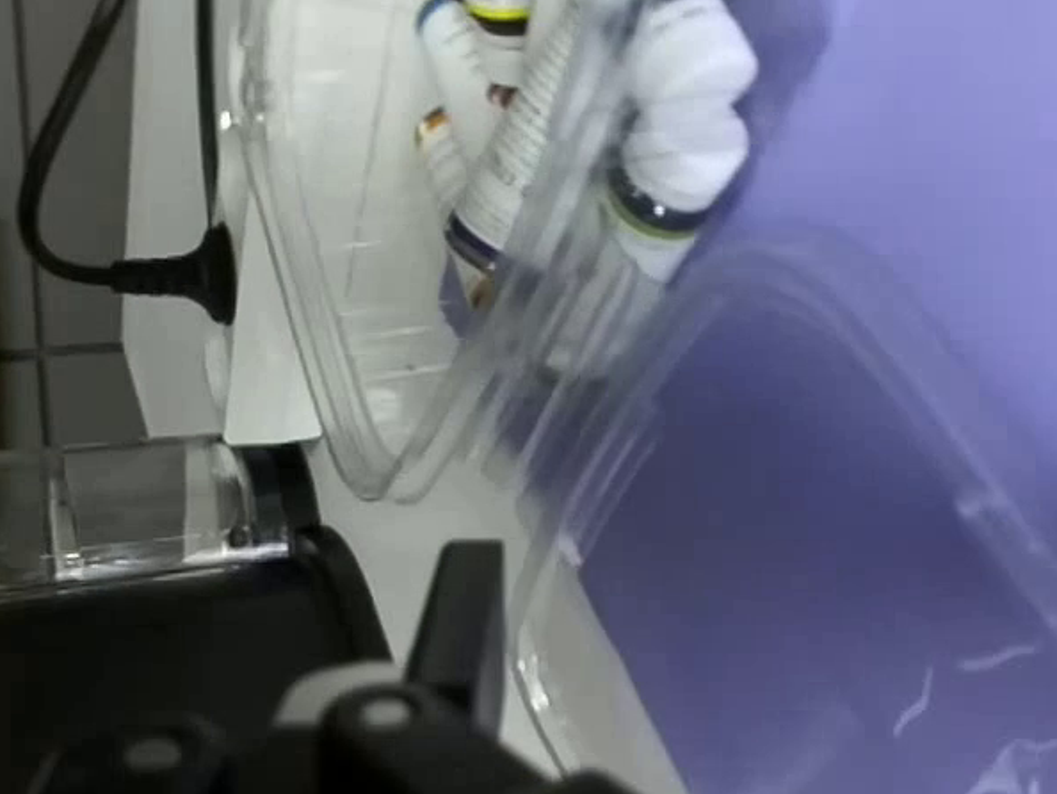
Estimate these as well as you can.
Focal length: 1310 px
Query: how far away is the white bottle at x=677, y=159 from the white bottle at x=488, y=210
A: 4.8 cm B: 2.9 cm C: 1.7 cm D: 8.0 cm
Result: A: 4.8 cm
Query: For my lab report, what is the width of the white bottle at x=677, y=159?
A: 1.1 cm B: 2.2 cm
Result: B: 2.2 cm
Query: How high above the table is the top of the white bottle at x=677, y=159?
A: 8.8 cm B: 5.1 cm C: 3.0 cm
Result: C: 3.0 cm
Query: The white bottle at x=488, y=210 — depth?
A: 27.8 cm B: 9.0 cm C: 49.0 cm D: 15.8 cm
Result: A: 27.8 cm
